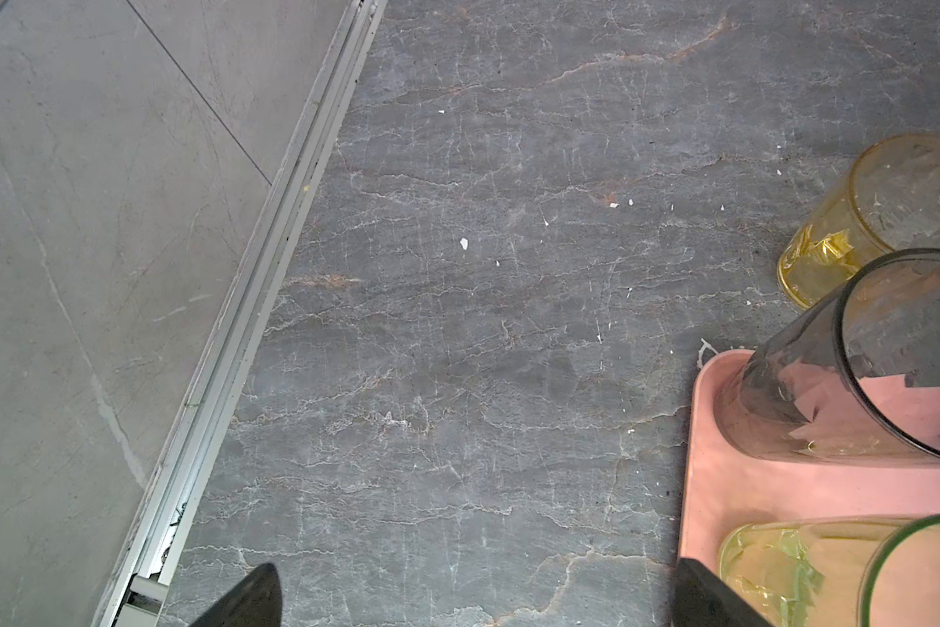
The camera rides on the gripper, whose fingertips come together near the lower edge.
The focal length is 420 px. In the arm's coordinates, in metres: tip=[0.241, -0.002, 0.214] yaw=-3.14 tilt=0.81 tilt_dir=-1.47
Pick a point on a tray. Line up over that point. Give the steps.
Tray: at (714, 490)
Going straight down, the gripper lands at: (502, 539)
Error right in the picture ≈ 0.143 m
Error up in the picture ≈ 0.029 m
Picture right, in the arm's axes = (cos(yaw), sin(yaw)) = (cos(-3.14), sin(-3.14)) = (-1.000, -0.002)
Picture up, in the arm's axes = (-sin(yaw), cos(yaw)) = (0.002, -1.000)
Move = error right × picture right + error up × picture up = 0.143 × (-1.000, -0.002) + 0.029 × (0.002, -1.000) = (-0.143, -0.029) m
New position = tip + move = (0.241, -0.002) + (-0.143, -0.029) = (0.098, -0.031) m
Length of the move = √((-0.143)² + (-0.029)²) = 0.146 m
Lined up before the move (within 0.02 m)? 0.146 ≥ 0.02, so no
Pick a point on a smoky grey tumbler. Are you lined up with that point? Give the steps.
Smoky grey tumbler: at (816, 399)
Going straight down, the gripper lands at: (502, 539)
Error right in the picture ≈ 0.141 m
Error up in the picture ≈ 0.059 m
Picture right, in the arm's axes = (cos(yaw), sin(yaw)) = (cos(-3.14), sin(-3.14)) = (-1.000, -0.002)
Picture up, in the arm's axes = (-sin(yaw), cos(yaw)) = (0.002, -1.000)
Move = error right × picture right + error up × picture up = 0.141 × (-1.000, -0.002) + 0.059 × (0.002, -1.000) = (-0.141, -0.059) m
New position = tip + move = (0.241, -0.002) + (-0.141, -0.059) = (0.100, -0.061) m
Length of the move = √((-0.141)² + (-0.059)²) = 0.153 m
Lined up (within 0.02 m)? 0.153 ≥ 0.02, so no
